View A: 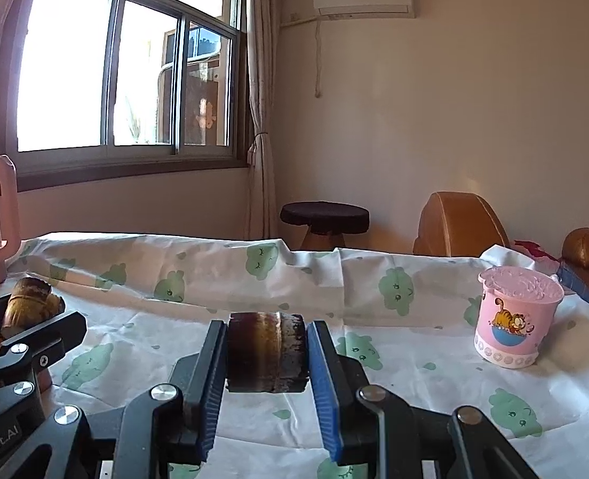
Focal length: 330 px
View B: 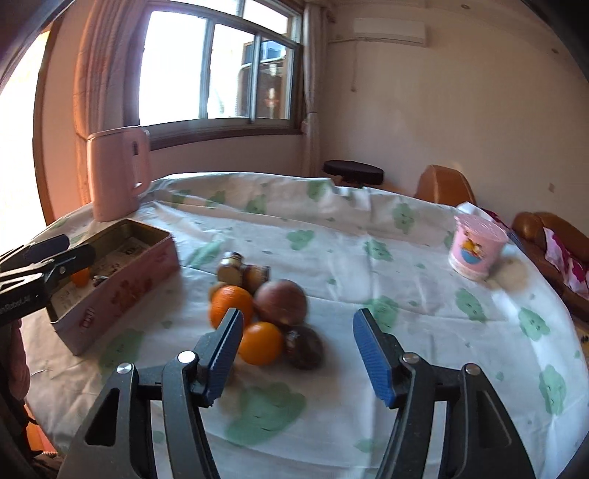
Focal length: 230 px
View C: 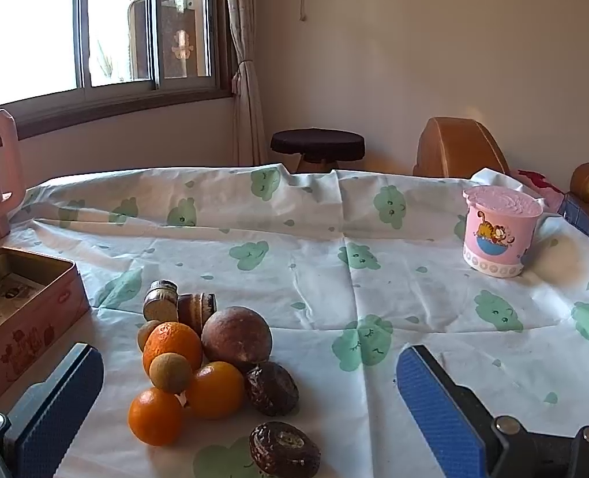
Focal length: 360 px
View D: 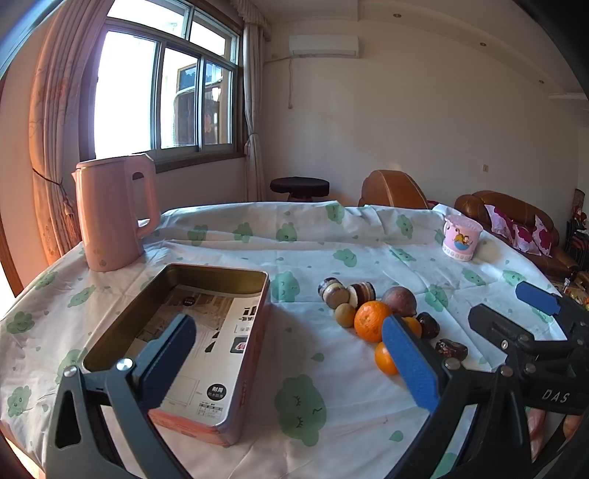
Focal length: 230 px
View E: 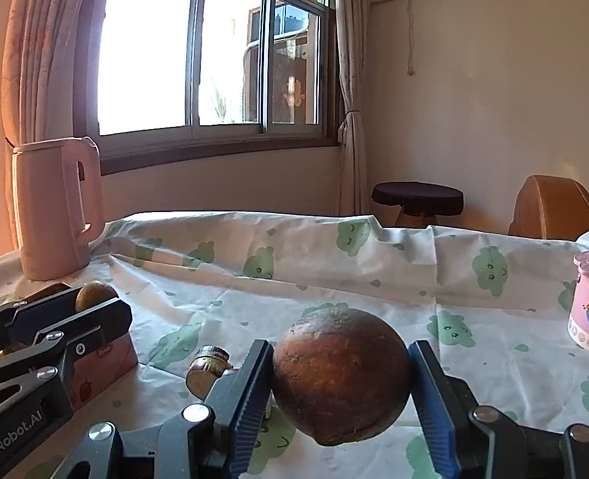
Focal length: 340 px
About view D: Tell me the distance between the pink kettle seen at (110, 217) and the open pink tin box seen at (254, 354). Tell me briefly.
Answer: Somewhere around 36.4 centimetres.
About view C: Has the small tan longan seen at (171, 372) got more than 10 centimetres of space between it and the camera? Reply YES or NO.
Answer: YES.
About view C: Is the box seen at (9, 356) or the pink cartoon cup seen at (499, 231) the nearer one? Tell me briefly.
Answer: Closer: the box
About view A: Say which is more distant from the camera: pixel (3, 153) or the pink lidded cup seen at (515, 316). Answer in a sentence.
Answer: Pixel (3, 153), it's more distant.
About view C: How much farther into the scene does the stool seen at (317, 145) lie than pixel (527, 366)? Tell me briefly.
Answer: 180.6 centimetres.
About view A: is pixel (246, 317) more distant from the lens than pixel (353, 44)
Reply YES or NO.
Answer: NO.
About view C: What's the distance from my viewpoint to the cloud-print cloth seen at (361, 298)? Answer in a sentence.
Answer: It's about 32.4 centimetres away.
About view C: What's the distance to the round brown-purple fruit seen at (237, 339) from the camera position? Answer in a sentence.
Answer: It's 22.2 centimetres away.
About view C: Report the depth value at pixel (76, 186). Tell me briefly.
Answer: Looks like 49.2 centimetres.
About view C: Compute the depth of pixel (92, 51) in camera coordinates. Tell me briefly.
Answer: Roughly 131.0 centimetres from the viewpoint.
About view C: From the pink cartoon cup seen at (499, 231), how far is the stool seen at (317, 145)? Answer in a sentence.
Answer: That's roughly 178.2 centimetres.
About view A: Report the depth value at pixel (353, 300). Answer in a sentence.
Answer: That's 37.8 centimetres.
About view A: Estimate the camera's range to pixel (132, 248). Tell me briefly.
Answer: Maybe 43.3 centimetres.
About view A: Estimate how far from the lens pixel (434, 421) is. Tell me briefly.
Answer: 7.2 centimetres.
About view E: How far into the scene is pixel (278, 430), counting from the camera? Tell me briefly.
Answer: 19.6 centimetres or so.
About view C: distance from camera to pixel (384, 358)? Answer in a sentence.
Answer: Its depth is about 25.6 centimetres.
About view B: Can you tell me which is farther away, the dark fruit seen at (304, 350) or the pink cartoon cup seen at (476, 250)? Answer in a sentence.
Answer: The pink cartoon cup lies farther out.
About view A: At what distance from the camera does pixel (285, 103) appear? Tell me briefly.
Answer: 251.5 centimetres or so.
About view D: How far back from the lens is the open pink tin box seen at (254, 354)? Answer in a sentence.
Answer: The open pink tin box seen at (254, 354) sits about 19.4 centimetres away.
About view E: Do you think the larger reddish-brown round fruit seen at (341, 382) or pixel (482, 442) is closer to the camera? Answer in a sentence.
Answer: Pixel (482, 442) is closer.
